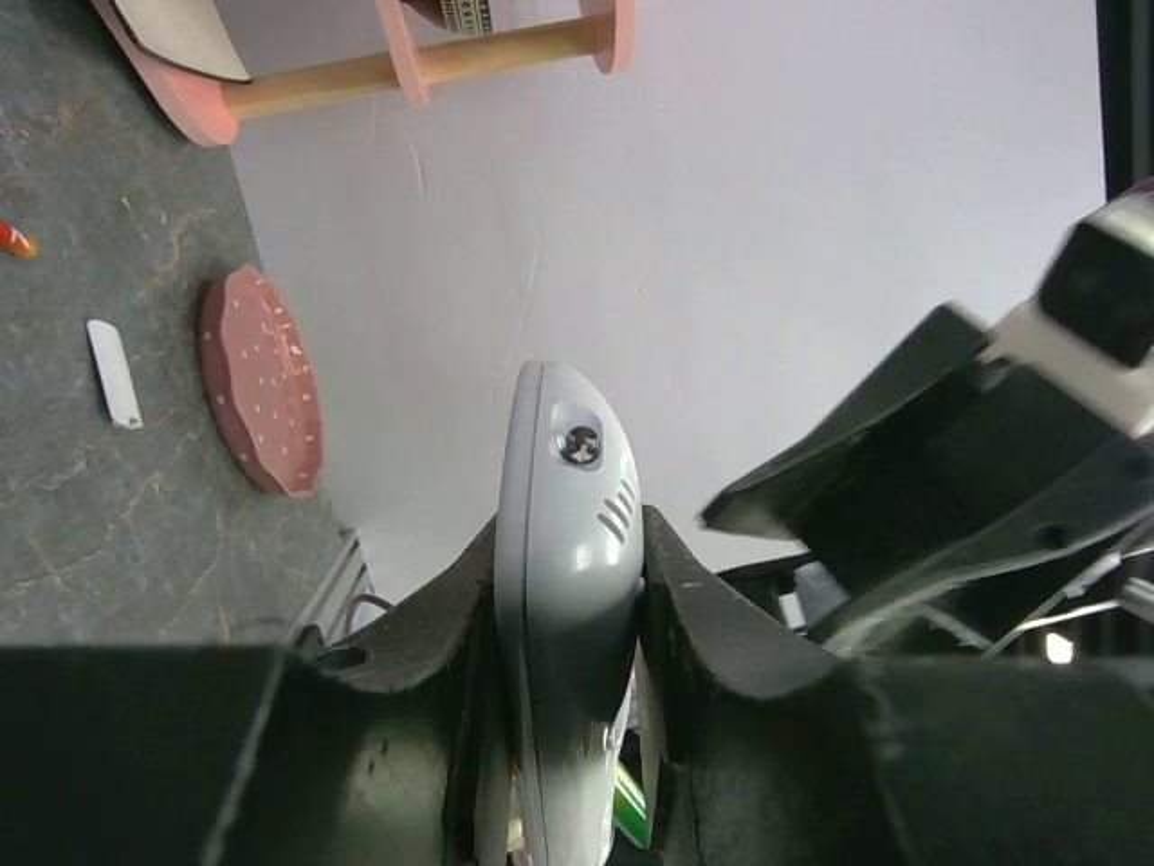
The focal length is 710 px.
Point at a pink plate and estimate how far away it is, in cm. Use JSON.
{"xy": [255, 361], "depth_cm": 58.3}
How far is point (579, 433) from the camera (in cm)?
11.3
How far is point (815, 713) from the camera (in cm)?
3.8
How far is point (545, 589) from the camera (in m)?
0.10
